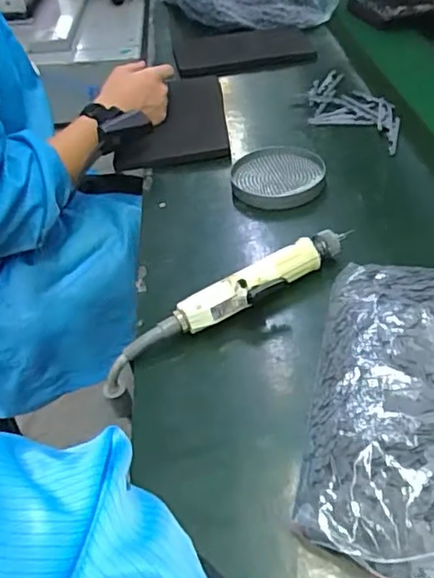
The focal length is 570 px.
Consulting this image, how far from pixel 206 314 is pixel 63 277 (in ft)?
1.042

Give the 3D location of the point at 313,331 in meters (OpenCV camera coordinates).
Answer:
(0.089, 0.038, 0.513)

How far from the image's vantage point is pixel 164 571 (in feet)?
0.902

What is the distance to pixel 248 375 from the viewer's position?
0.485m

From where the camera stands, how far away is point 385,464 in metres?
0.375

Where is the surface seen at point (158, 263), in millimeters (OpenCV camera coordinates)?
(-59, -27, 607)

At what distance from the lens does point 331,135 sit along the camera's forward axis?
2.573 feet

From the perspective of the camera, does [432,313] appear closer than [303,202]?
Yes

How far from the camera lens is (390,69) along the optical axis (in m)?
1.103

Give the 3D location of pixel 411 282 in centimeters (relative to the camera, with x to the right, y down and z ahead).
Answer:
(17.7, -0.6, 49.9)

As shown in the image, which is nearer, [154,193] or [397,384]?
[397,384]

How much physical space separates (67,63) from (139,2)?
373 millimetres

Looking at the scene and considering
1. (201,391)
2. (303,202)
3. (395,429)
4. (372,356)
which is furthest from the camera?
(303,202)

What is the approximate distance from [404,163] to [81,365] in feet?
1.706

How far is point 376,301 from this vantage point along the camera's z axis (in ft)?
1.596

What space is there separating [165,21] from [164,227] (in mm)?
797

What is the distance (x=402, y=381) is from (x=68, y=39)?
112.0 cm

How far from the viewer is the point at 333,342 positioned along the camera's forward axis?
473mm

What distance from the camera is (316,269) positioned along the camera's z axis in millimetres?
557

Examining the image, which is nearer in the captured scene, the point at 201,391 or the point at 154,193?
the point at 201,391

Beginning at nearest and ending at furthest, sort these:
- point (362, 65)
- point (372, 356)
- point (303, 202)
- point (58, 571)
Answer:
point (58, 571) < point (372, 356) < point (303, 202) < point (362, 65)

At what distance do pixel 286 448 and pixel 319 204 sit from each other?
1.088 feet

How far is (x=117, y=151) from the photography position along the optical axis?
755mm
